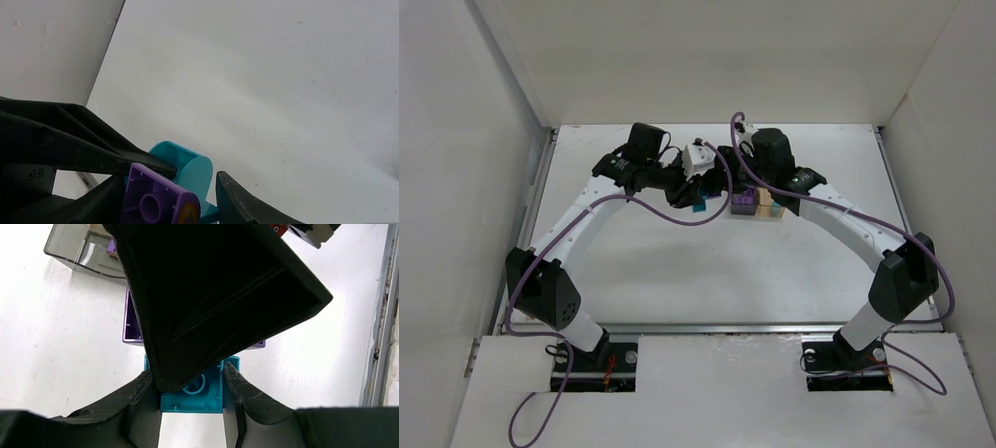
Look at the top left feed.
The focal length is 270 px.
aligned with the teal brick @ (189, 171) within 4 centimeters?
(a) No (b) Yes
(b)
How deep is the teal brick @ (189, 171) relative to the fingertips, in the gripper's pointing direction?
14 millimeters
